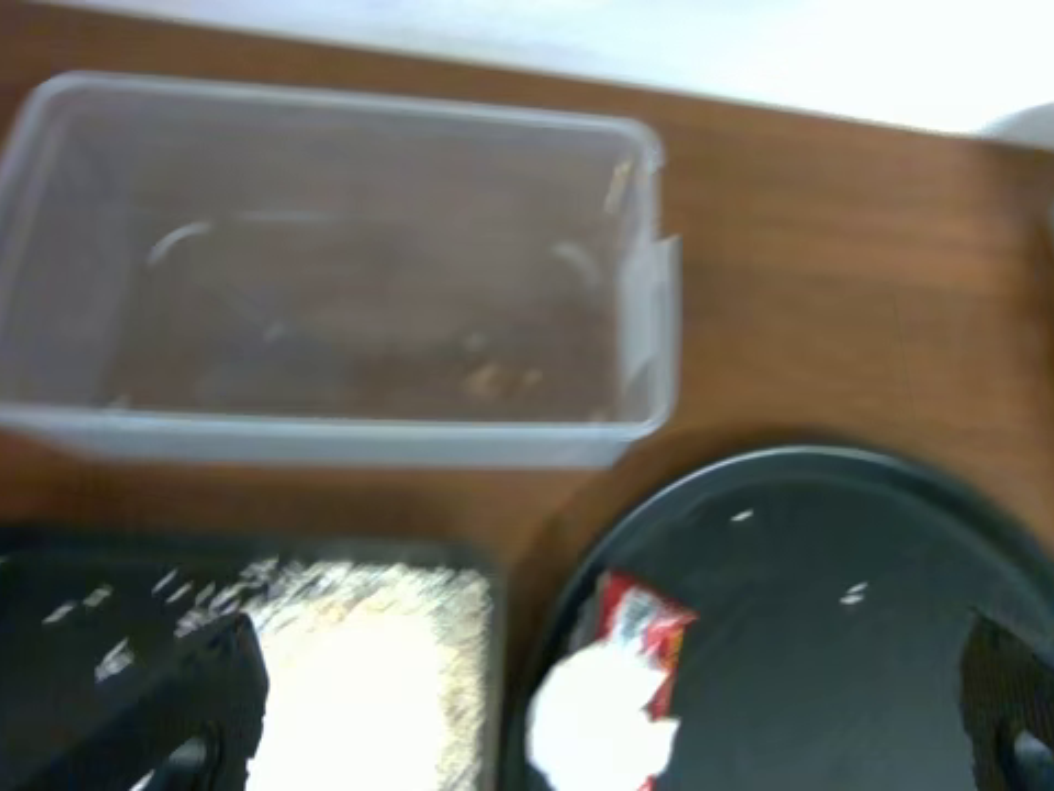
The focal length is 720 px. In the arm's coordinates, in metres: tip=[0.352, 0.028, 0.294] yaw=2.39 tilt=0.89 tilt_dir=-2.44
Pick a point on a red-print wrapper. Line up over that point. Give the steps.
Red-print wrapper: pixel (635, 618)
Going straight down, the gripper lands at: (523, 697)
Error right in the picture ≈ 0.057 m
Error up in the picture ≈ 0.039 m
Picture right, in the arm's axes = (cos(yaw), sin(yaw)) = (cos(2.39), sin(2.39)) = (-0.731, 0.683)
Picture up, in the arm's axes = (-sin(yaw), cos(yaw)) = (-0.683, -0.731)
Move = error right × picture right + error up × picture up = 0.057 × (-0.731, 0.683) + 0.039 × (-0.683, -0.731) = (-0.068, 0.010) m
New position = tip + move = (0.352, 0.028) + (-0.068, 0.010) = (0.284, 0.038) m
Distance to move = √((-0.068)² + 0.010²) = 0.069 m
Lined up before the move (within 0.02 m)? 0.069 ≥ 0.02, so no
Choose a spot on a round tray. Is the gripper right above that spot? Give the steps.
Round tray: pixel (835, 556)
Going straight down, the gripper lands at: (523, 697)
Error right in the picture ≈ 0.180 m
Error up in the picture ≈ 0.081 m
Picture right, in the arm's axes = (cos(yaw), sin(yaw)) = (cos(2.39), sin(2.39)) = (-0.731, 0.683)
Picture up, in the arm's axes = (-sin(yaw), cos(yaw)) = (-0.683, -0.731)
Move = error right × picture right + error up × picture up = 0.180 × (-0.731, 0.683) + 0.081 × (-0.683, -0.731) = (-0.187, 0.064) m
New position = tip + move = (0.352, 0.028) + (-0.187, 0.064) = (0.165, 0.092) m
Distance to move = √((-0.187)² + 0.064²) = 0.198 m
Lined up (within 0.02 m)? 0.198 ≥ 0.02, so no
